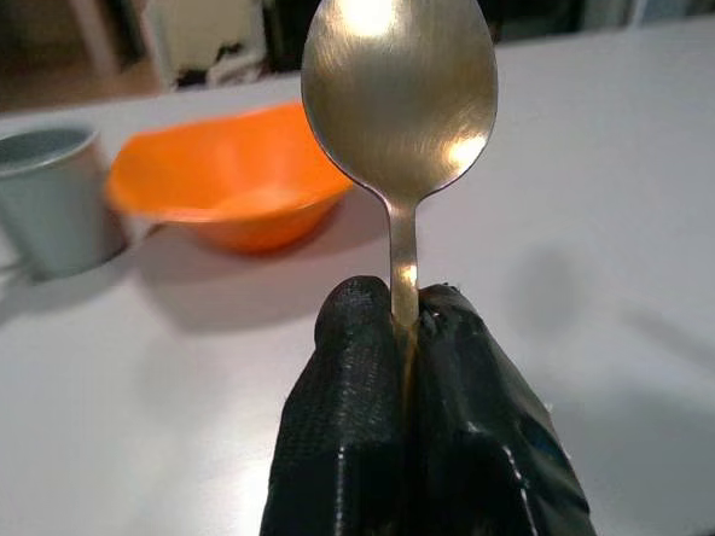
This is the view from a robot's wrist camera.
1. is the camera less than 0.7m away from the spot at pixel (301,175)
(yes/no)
yes
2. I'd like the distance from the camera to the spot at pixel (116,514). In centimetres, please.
It's about 19.8cm away.
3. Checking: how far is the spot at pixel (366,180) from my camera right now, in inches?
Looks like 4.3in.
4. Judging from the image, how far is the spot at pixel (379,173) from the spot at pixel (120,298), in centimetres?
Looks like 25.5cm.
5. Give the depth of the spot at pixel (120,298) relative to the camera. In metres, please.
It's about 0.308m away.
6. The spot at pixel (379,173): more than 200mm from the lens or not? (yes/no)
no
